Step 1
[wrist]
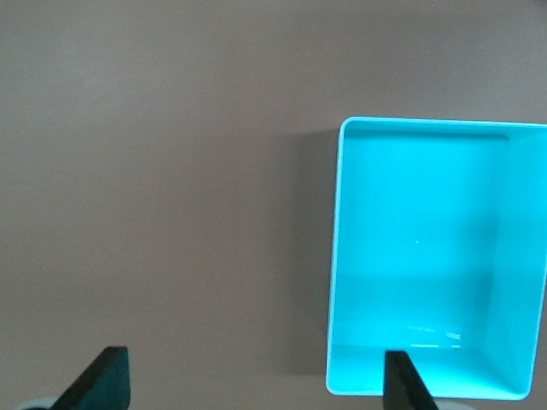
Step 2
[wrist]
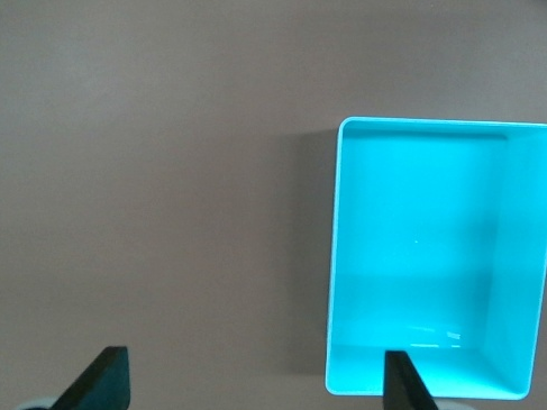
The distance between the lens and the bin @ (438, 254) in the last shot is 57.9 centimetres.
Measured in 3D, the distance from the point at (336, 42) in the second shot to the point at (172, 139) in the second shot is 24.2 centimetres.
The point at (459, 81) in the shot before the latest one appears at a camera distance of 53.9 centimetres.
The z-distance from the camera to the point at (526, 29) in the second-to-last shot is 52.5 centimetres.
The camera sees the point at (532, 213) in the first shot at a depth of 50.3 centimetres.
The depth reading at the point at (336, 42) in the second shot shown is 53.7 centimetres.
